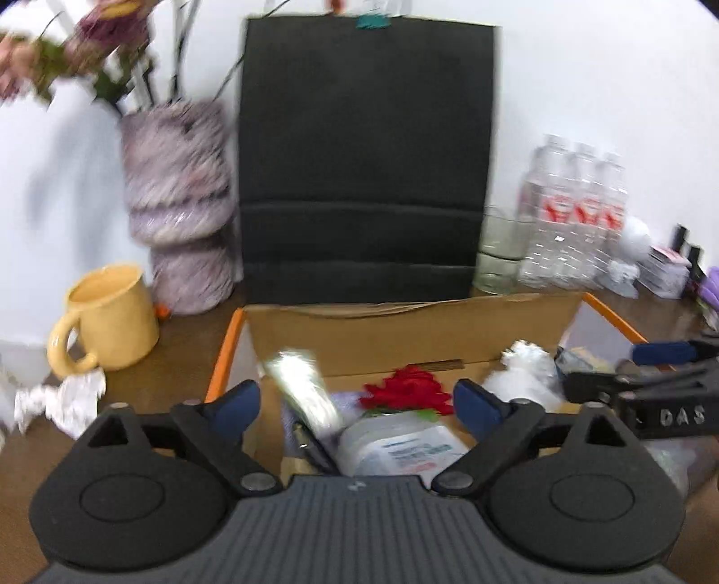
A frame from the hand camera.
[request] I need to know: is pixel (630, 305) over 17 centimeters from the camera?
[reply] Yep
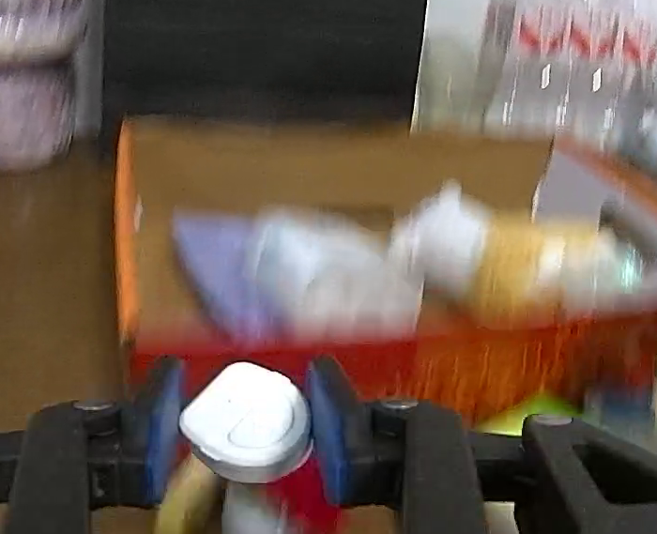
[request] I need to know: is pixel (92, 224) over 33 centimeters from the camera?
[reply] Yep
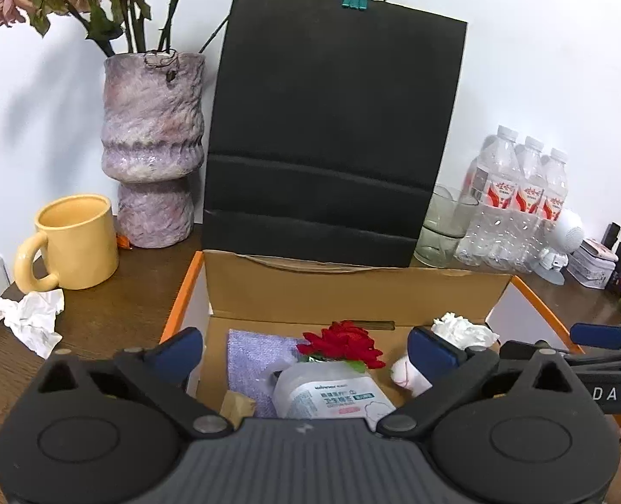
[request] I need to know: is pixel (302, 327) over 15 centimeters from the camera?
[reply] Yep
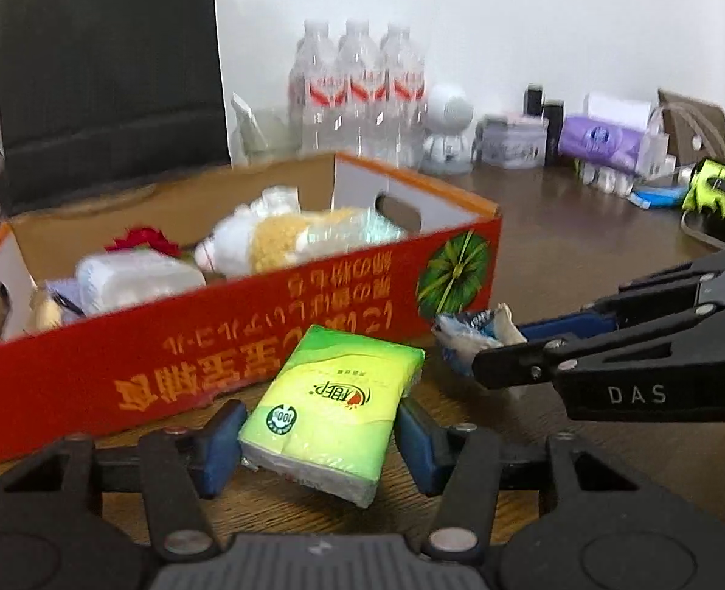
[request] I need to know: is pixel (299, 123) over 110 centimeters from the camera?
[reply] Nope
